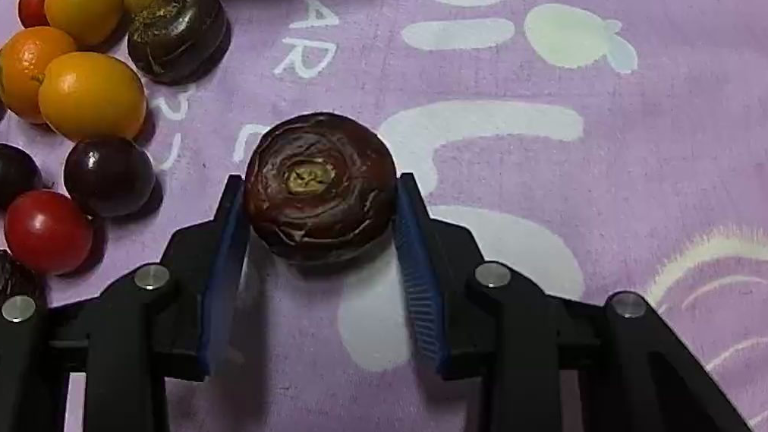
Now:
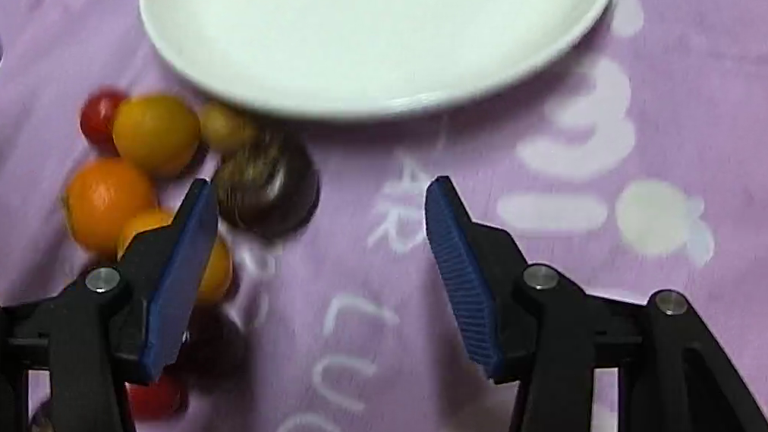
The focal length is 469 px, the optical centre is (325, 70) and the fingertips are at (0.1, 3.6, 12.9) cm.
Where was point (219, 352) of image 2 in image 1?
[132, 191]
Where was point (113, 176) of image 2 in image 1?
[41, 34]
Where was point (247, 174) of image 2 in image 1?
[158, 14]
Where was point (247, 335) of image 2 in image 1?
[161, 174]
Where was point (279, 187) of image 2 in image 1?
[188, 22]
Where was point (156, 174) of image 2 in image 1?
[82, 39]
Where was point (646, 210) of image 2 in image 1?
[558, 27]
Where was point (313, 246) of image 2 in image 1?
[224, 82]
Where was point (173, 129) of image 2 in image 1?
out of view
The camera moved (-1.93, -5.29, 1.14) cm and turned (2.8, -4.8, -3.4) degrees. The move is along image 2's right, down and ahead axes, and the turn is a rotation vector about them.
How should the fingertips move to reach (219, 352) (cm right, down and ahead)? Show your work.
Match in image 1: (132, 191)
Lens distortion: too large to triangulate
Depth by eye ≈ 14.0 cm
Right of the camera ≈ -3.7 cm
Down from the camera ≈ 9.9 cm
From the fingertips = (right, down, depth) - fingertips = (-3.7, 9.9, 14.0) - (0.1, 3.6, 12.9) = (-3.8, 6.3, 1.1) cm
Is that point where the fingertips would close? no
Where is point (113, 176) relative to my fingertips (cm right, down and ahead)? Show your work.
Match in image 1: (41, 34)
Lens distortion: too large to triangulate
Depth by eye ≈ 16.1 cm
Right of the camera ≈ -8.0 cm
Down from the camera ≈ 4.0 cm
From the fingertips = (right, down, depth) - fingertips = (-8.0, 4.0, 16.1) - (0.1, 3.6, 12.9) = (-8.1, 0.4, 3.2) cm
Is that point where the fingertips would close? no
